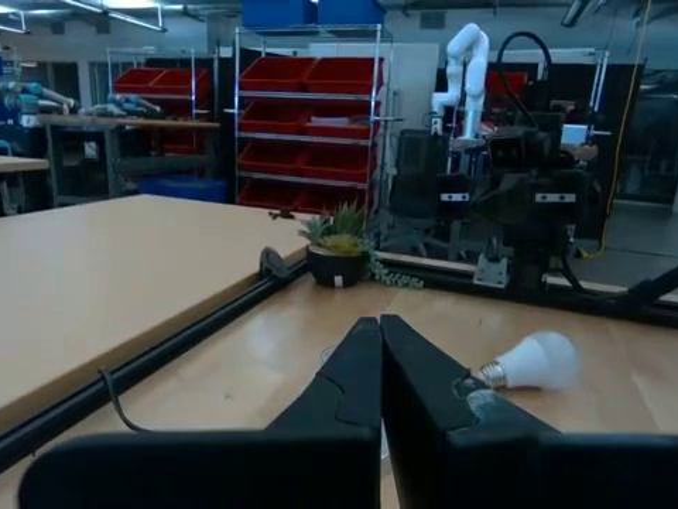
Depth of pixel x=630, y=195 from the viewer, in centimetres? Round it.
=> Approx. 501 cm.
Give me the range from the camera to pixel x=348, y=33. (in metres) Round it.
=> Approx. 3.57 m.
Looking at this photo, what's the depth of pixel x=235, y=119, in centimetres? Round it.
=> Approx. 365 cm.
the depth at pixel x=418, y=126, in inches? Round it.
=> Approx. 148 in.
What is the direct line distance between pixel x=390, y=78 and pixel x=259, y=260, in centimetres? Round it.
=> Approx. 322 cm.
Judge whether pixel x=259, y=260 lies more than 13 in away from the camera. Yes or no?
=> Yes.
